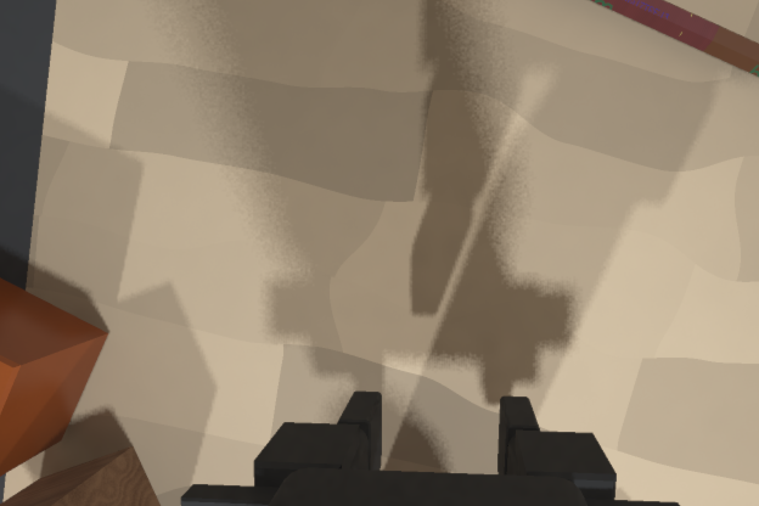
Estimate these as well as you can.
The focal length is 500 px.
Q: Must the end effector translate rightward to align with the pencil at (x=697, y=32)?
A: yes
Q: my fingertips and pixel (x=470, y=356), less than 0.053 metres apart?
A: yes
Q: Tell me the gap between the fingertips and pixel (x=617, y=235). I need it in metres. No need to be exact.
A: 0.09 metres
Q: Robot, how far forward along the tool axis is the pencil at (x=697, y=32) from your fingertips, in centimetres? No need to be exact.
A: 2 centimetres
